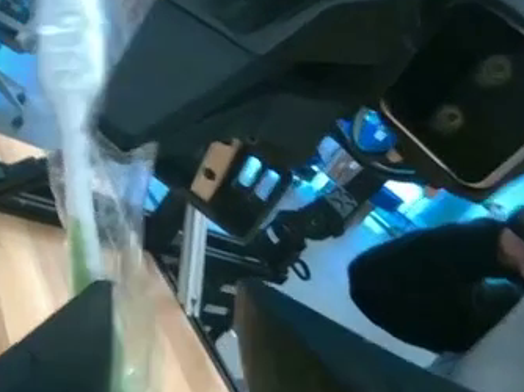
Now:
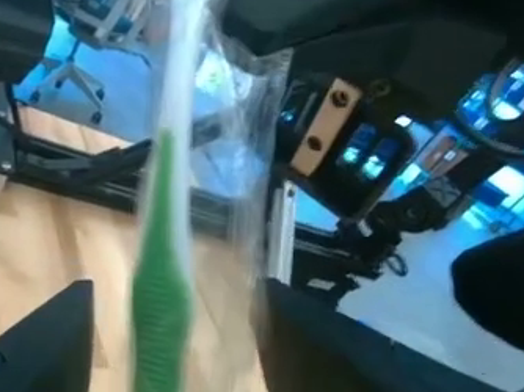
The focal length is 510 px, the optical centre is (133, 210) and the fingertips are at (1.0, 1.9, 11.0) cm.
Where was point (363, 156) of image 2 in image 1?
[254, 182]
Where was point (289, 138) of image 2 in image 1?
[189, 166]
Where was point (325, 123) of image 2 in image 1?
[217, 157]
